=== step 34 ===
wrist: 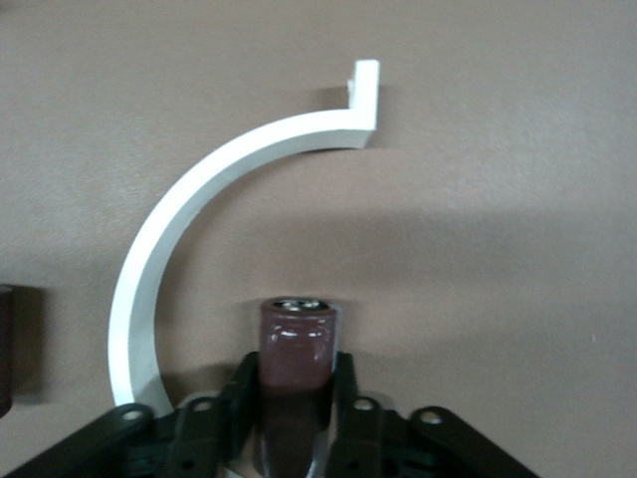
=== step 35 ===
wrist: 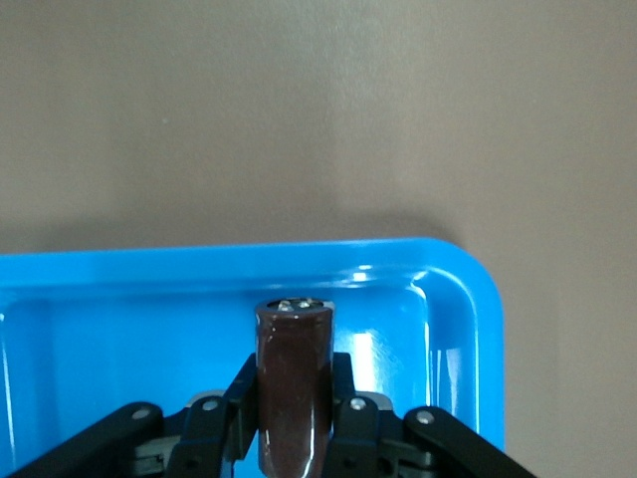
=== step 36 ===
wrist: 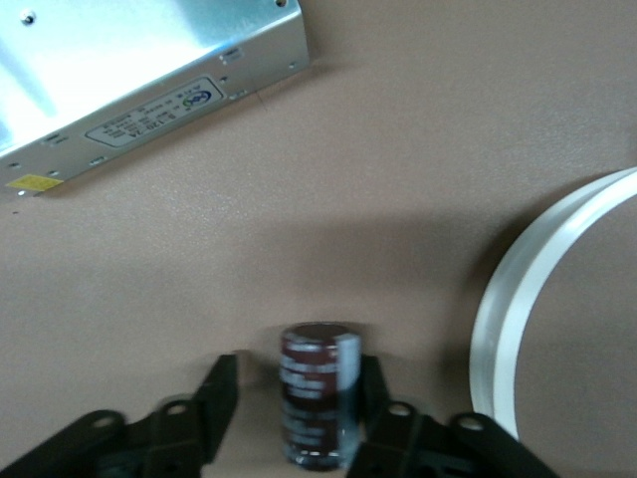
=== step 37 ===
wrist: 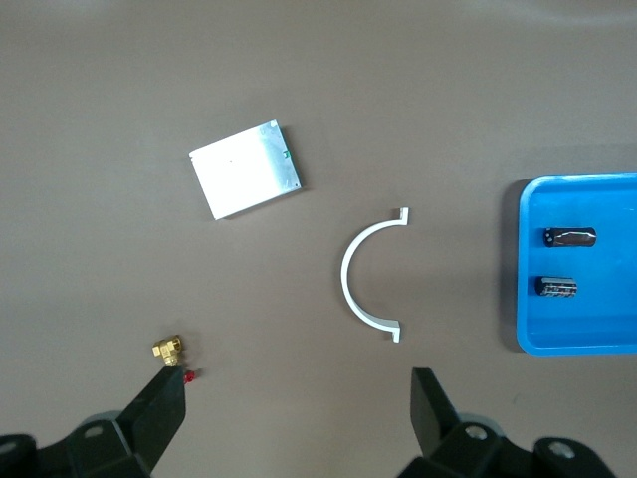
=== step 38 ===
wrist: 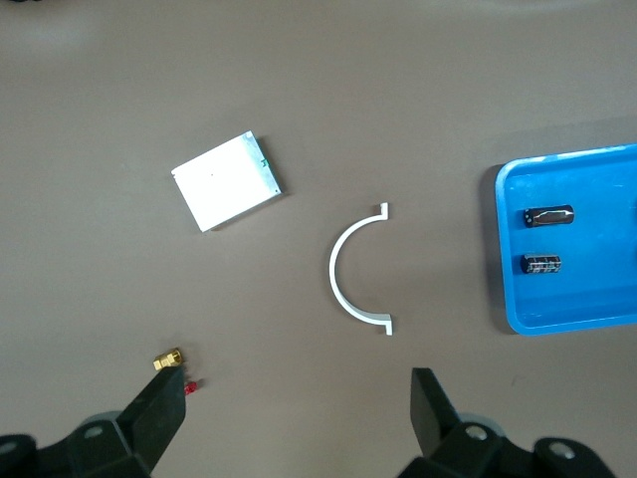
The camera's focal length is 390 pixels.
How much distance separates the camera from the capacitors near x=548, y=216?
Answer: 55.7 centimeters
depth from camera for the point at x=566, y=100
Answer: 57.1 centimeters
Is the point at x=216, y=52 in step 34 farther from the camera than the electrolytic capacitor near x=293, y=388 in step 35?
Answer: yep
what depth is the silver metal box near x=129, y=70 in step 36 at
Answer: 11.9 centimeters
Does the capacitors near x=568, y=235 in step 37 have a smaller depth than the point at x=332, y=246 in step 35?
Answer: nope
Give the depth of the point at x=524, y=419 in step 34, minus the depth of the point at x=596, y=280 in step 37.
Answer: -41.3 centimeters
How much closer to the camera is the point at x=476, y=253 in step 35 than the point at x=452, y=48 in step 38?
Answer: 37.5 centimeters
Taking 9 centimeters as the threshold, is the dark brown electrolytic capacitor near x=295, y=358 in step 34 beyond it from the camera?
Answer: yep
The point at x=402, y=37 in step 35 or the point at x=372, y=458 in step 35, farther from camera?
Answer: the point at x=402, y=37 in step 35
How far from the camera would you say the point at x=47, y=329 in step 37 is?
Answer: 59.9 centimeters
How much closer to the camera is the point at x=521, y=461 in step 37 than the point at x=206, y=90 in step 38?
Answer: 47.8 centimeters
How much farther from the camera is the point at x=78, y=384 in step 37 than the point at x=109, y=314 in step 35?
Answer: 42.0 centimeters
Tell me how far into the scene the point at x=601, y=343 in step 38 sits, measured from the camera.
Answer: 60.3 centimeters
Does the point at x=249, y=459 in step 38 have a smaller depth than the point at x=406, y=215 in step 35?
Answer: nope
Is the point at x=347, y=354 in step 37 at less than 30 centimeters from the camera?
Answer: nope
